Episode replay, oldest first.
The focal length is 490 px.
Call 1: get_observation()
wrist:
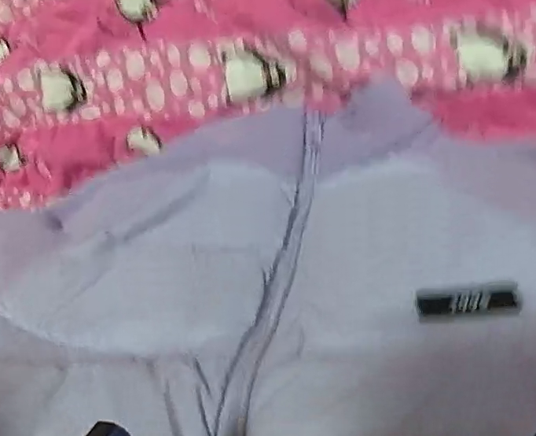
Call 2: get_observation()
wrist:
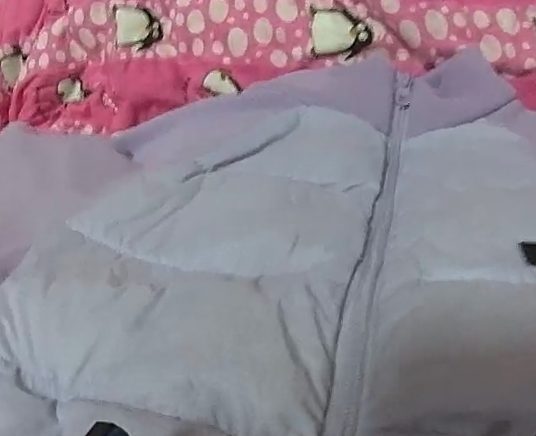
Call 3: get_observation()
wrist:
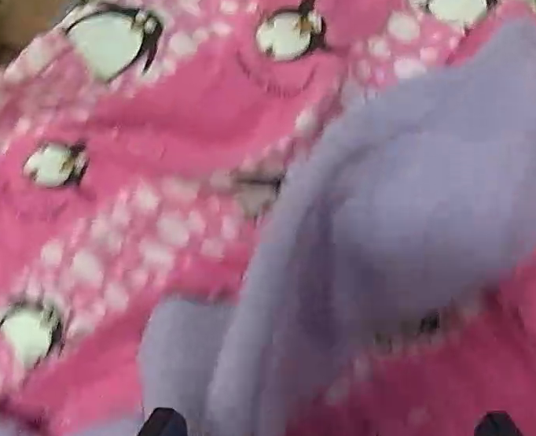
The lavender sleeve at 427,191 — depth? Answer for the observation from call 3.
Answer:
200 mm
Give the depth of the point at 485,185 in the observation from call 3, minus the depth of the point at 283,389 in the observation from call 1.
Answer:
40 mm
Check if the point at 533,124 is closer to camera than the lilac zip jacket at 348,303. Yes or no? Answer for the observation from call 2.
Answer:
no
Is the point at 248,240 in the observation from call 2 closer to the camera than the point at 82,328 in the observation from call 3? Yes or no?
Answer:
yes
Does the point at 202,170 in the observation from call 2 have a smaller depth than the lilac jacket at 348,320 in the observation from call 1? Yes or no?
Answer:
no
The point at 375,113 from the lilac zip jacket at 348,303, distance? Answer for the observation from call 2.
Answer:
172 mm
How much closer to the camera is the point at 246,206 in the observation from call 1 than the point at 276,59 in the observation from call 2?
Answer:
101 mm
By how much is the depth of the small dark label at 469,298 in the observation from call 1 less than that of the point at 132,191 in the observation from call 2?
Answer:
77 mm
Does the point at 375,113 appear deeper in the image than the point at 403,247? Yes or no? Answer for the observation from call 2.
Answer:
yes
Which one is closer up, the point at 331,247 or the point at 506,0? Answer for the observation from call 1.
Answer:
the point at 331,247
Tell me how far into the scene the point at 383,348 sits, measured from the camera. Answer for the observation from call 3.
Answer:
227 mm
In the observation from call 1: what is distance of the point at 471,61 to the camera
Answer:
322 mm
